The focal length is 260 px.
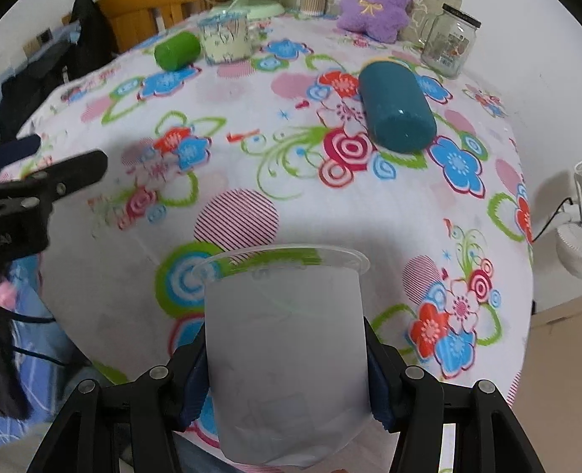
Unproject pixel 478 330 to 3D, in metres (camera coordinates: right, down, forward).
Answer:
(0.149, 0.070, 0.155)

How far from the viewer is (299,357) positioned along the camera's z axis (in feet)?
0.235

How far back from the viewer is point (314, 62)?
29.9 centimetres

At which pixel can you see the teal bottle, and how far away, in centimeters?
(397,108), 18.7 centimeters

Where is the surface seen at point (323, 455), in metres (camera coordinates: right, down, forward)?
(0.011, 0.070, 0.061)

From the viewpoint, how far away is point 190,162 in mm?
204

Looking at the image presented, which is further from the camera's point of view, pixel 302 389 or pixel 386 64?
pixel 386 64

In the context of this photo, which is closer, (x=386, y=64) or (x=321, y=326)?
(x=321, y=326)

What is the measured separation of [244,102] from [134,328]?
23.3 centimetres

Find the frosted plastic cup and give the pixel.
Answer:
[285,347]

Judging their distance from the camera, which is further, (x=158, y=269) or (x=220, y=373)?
(x=158, y=269)

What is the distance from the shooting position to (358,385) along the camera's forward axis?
0.238 feet

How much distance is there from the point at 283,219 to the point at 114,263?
0.132 meters

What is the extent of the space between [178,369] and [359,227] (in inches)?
6.00

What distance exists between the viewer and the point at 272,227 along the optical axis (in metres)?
0.181

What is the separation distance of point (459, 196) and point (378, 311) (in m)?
0.147

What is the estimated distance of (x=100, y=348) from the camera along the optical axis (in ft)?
0.435

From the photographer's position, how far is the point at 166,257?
166mm

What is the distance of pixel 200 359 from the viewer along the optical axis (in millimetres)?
79
